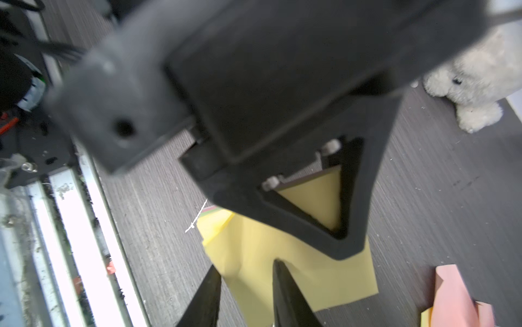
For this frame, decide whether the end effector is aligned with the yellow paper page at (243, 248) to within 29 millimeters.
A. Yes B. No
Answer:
A.
